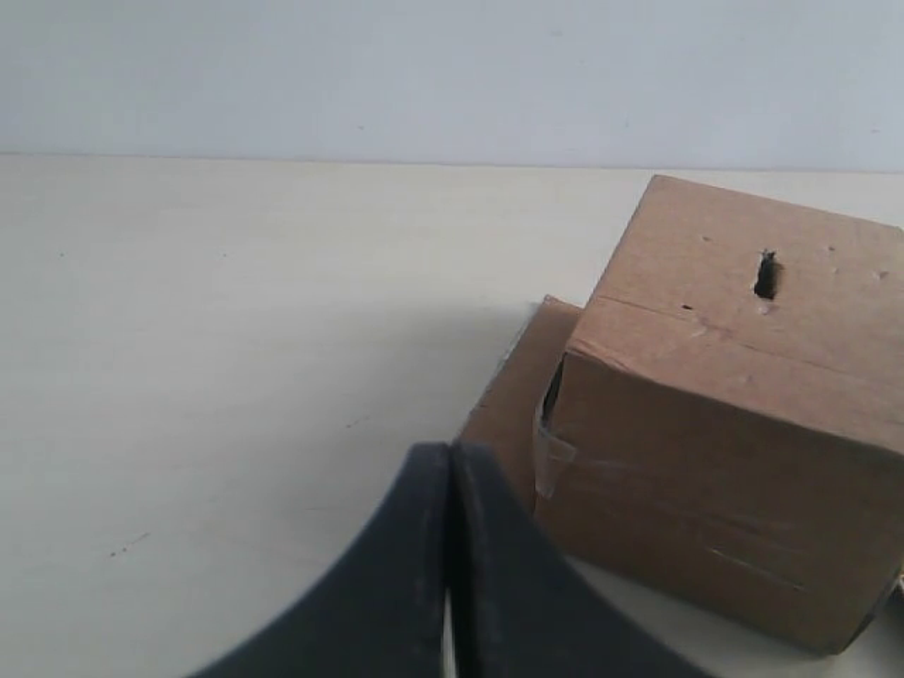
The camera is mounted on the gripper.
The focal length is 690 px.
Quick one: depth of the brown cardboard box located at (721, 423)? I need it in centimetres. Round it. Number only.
25
